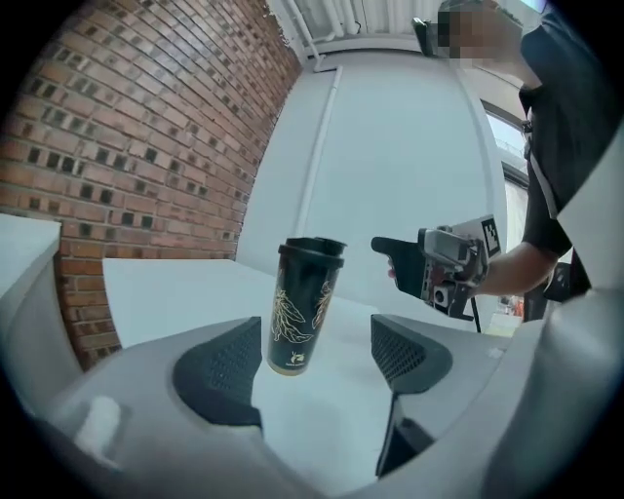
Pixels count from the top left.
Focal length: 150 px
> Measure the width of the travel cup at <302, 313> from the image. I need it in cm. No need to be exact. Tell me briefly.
Close to 7 centimetres.
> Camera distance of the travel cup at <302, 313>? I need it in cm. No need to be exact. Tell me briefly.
16 centimetres or so.
